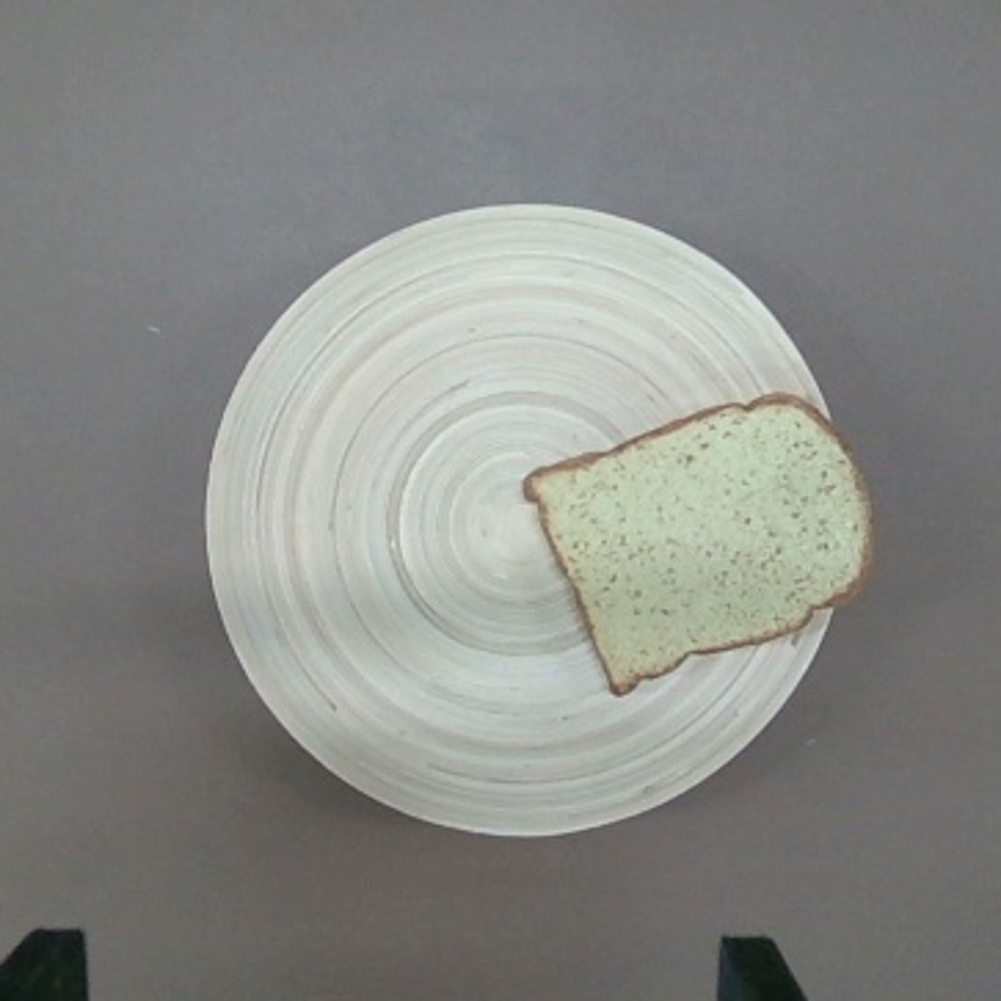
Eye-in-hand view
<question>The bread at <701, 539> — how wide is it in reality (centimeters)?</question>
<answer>roughly 13.9 cm</answer>
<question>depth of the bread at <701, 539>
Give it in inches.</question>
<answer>roughly 19.5 in</answer>
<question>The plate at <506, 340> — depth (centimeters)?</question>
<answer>roughly 50.3 cm</answer>
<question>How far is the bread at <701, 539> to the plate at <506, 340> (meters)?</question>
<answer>roughly 0.130 m</answer>
